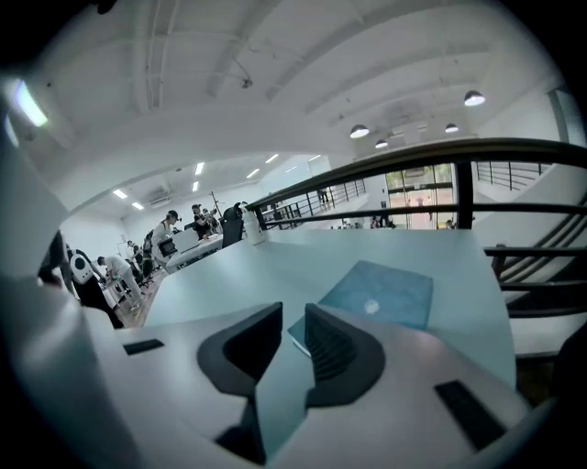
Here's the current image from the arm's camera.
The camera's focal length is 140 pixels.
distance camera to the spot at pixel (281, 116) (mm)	3281
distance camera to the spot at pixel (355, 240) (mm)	453
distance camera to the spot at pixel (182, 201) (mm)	5497
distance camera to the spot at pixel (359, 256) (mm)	353
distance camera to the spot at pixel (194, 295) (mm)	409
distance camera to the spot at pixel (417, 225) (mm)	5522
